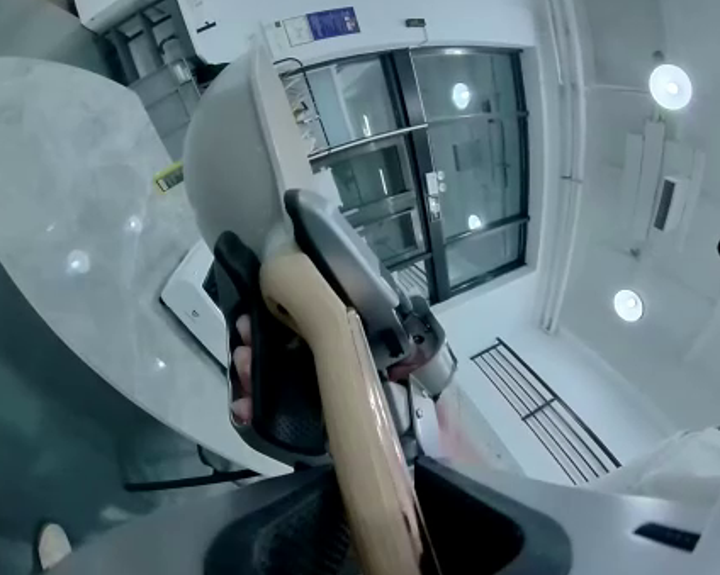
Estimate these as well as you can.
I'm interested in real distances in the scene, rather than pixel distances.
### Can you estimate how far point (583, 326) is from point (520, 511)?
About 5.23 metres, straight-line.

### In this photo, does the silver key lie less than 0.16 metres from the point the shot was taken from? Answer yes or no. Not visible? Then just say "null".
null

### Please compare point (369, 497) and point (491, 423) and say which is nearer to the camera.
Point (369, 497) is closest.

